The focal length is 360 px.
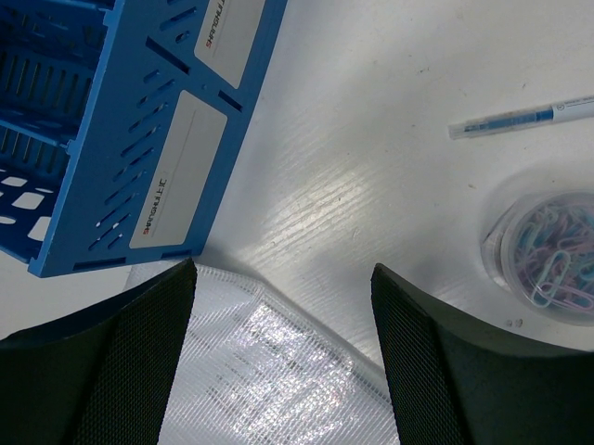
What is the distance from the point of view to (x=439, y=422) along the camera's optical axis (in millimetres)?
78

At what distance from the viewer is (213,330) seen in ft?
0.843

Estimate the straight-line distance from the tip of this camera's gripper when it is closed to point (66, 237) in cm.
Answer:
9.0

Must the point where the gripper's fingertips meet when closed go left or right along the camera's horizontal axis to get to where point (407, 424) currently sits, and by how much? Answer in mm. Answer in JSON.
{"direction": "right", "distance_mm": 37}

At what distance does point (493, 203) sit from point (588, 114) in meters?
0.068

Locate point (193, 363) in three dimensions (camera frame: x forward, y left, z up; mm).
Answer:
(262, 74, -101)

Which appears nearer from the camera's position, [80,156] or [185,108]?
[80,156]

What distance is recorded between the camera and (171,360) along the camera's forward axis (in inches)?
4.85

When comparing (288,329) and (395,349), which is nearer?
(395,349)

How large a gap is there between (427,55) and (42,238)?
0.789ft

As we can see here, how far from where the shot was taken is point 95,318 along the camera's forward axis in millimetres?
87

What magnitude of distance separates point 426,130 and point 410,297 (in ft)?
0.496

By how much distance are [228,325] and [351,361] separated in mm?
87

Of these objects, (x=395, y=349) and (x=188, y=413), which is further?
(x=188, y=413)

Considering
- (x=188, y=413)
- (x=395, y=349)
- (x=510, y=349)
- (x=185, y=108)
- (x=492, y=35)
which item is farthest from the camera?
(x=188, y=413)

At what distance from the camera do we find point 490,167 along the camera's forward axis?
212 millimetres

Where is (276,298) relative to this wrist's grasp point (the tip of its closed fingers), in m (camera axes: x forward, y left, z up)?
(0.097, 0.007, -0.032)

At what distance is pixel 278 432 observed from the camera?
0.795 feet

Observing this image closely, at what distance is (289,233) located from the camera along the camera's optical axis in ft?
0.811

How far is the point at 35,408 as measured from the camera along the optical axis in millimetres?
62

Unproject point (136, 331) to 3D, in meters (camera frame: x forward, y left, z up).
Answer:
(0.097, 0.043, -0.029)

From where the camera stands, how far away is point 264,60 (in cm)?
24.4

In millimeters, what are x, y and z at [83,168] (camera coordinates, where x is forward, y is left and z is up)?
(144, 85, 23)

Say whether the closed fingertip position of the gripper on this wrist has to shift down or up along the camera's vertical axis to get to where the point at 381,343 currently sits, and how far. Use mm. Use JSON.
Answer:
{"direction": "down", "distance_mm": 25}

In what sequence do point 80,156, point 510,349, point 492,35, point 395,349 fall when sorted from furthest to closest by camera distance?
point 492,35 → point 80,156 → point 395,349 → point 510,349

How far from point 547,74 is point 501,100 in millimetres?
27

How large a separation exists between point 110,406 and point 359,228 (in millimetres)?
176
